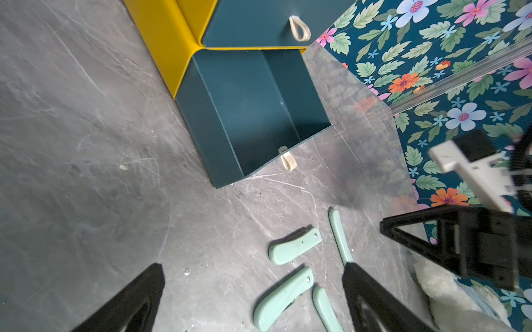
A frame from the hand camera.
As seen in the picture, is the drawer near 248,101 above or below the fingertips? above
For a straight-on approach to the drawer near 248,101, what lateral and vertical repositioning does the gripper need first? left by 13 mm, then up by 46 mm
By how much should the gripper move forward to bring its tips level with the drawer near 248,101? about 216 mm
